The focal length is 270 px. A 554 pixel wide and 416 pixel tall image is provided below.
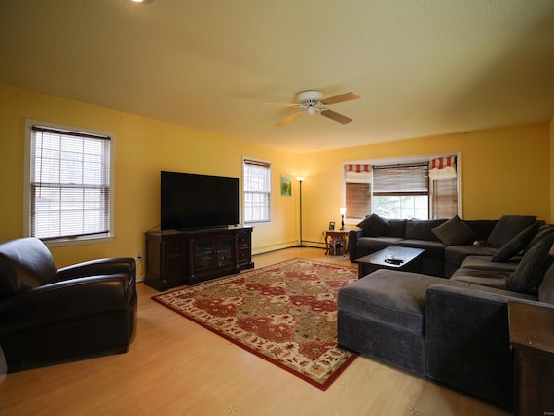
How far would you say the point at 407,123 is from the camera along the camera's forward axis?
441 centimetres

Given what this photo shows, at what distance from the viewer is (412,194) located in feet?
19.1

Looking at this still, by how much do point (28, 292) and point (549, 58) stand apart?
4585 millimetres

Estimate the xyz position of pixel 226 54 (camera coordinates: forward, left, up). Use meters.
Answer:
(2.29, 0.43, 1.31)

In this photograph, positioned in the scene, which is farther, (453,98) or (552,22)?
(453,98)

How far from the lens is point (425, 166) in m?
5.67

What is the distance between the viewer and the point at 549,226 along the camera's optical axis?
3.06m

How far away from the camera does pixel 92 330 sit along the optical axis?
202 cm

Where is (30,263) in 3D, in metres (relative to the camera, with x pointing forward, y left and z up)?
(2.07, 1.96, -0.44)

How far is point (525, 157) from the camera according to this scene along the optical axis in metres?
4.61

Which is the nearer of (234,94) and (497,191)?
(234,94)

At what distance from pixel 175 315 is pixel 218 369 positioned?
111 centimetres

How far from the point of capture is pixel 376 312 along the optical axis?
198cm

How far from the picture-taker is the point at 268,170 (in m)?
6.22

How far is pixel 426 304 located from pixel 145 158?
391 centimetres

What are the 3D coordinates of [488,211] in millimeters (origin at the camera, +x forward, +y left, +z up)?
(4956, -3744, -68)

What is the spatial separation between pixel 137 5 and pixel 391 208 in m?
5.72

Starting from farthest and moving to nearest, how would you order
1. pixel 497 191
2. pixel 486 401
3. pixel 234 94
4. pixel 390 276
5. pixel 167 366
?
pixel 497 191 → pixel 234 94 → pixel 390 276 → pixel 167 366 → pixel 486 401

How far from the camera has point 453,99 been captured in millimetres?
3407

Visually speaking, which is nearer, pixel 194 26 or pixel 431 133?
pixel 194 26

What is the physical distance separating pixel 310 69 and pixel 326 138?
2.90m

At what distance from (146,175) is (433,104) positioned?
4.10 meters

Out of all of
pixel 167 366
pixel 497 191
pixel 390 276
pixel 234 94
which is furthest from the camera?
pixel 497 191
